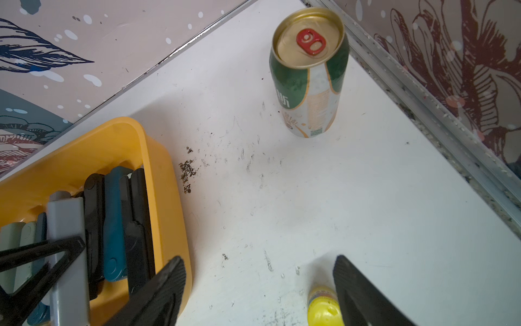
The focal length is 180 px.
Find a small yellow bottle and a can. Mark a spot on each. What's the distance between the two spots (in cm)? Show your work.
Small yellow bottle: pixel (324, 315), depth ~ 15.7 cm
Can: pixel (310, 44), depth ~ 13.8 cm
Difference in the image plane ~ 20.6 cm
Depth difference = 15.7 - 13.8 = 1.9 cm
Distance = sqrt(difference in the image plane**2 + depth difference**2) = sqrt(20.6**2 + 1.9**2) = 20.7 cm
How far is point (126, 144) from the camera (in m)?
0.268
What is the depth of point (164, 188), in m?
0.214
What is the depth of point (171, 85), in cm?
33.0
